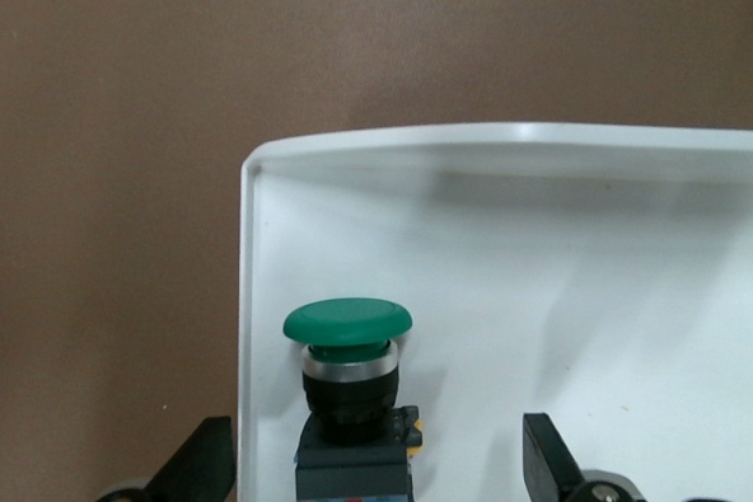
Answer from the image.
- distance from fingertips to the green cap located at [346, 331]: 4.0 centimeters
